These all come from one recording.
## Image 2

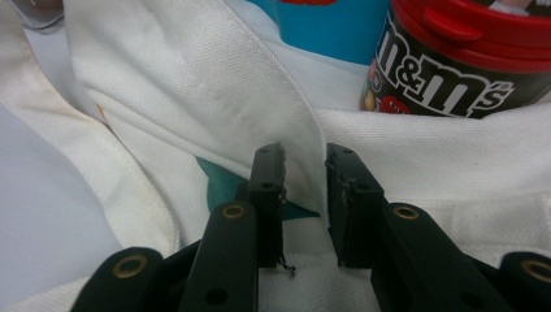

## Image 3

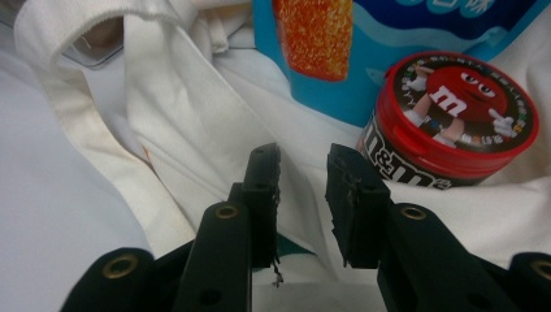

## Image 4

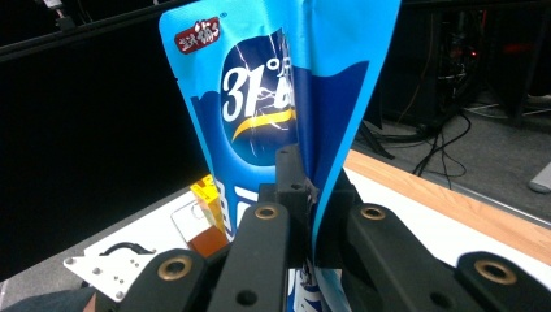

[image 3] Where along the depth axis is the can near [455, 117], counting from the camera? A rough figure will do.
about 0.12 m

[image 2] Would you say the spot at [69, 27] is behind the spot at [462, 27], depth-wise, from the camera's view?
yep

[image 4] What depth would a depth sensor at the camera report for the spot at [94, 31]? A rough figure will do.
about 0.96 m

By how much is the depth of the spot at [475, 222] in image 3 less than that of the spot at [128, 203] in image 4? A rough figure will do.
1.26 m

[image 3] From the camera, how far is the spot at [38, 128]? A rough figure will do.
about 0.20 m

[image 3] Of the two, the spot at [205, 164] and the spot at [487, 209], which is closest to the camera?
the spot at [487, 209]

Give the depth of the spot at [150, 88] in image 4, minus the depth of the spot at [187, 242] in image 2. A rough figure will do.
1.07 m

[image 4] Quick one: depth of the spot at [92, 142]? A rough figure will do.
about 1.15 m

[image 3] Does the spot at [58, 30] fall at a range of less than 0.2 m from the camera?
yep

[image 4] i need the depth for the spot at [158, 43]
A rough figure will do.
about 1.10 m

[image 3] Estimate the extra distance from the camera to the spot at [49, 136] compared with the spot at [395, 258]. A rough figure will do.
about 0.14 m

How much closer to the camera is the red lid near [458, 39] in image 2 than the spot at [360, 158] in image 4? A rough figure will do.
0.56 m

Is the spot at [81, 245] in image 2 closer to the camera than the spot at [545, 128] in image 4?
yep

